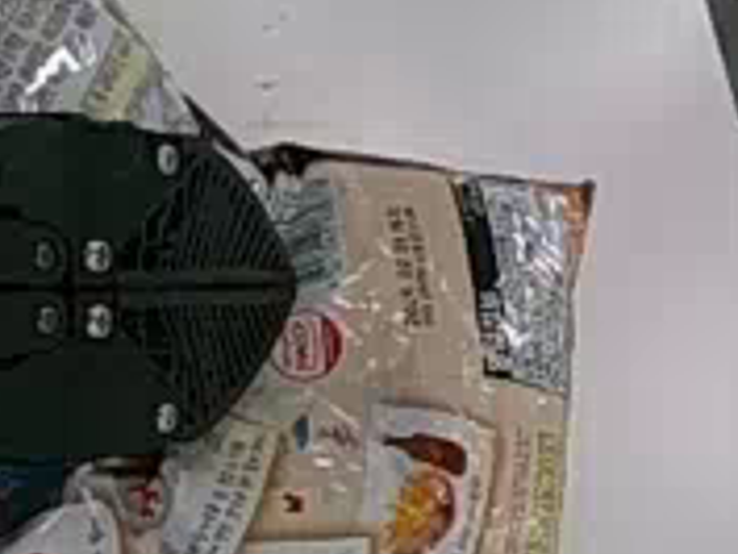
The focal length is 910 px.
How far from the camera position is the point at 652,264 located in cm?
42.6

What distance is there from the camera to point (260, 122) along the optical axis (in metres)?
0.29

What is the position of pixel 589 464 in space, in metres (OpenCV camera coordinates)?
(0.083, 0.071, 0.331)

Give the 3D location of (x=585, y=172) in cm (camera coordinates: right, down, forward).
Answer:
(10.2, -4.9, 41.6)

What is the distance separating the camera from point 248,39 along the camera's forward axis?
303mm

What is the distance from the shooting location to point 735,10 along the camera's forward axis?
11.094 feet

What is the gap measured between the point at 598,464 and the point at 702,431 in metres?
0.09

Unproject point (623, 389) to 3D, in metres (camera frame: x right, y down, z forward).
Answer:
(0.106, 0.047, 0.367)

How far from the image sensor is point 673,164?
48.7 centimetres

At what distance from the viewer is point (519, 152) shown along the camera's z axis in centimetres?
38.5

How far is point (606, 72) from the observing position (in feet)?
1.56

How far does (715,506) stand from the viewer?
37.8 centimetres

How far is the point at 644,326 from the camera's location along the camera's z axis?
1.302 feet

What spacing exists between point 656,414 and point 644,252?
87 millimetres

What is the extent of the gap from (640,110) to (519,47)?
102 mm
